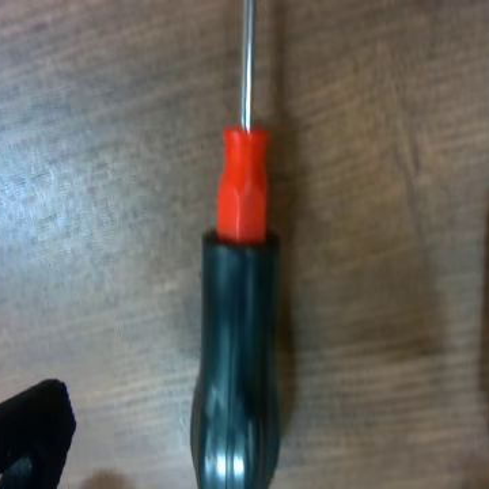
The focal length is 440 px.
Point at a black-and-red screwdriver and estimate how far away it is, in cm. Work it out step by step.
Pixel: (235, 409)
Endpoints: (203, 244), (279, 244)
Size in pixels = 279 - 203 = 76 px
Actual size ≈ 1.7 cm
Depth = focal length · actual size / size in pixels = 440 · 1.7 / 76 = 9.8 cm
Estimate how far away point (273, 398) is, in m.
0.108
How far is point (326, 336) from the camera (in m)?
0.115
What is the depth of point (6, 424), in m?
0.073
